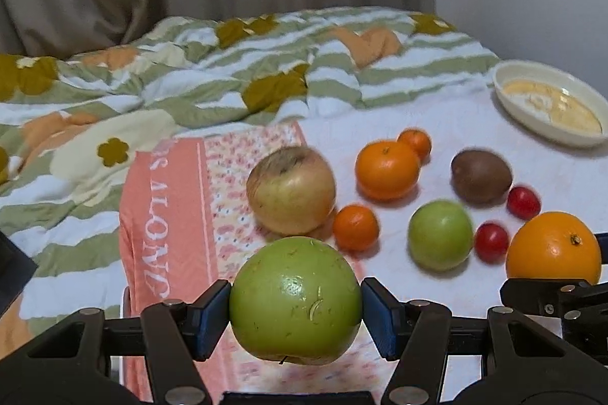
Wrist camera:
(1) Which direction should the large orange at pixel x=553, y=245 be nudged, left or right, to bring it sideways toward the green apple at pixel x=296, y=293 in the picture?
Solution: left
(2) If a zoomed-in crop is centered on the large orange at pixel x=553, y=245 and I want it on the green apple at pixel x=296, y=293 instead, which way do I slide the crop, right or left?
Solution: left
(3) Suppose a toy car drives from the cream plate at pixel x=537, y=121 straight to the photo's left side. Does it have to cross the middle of the photo?
Solution: yes
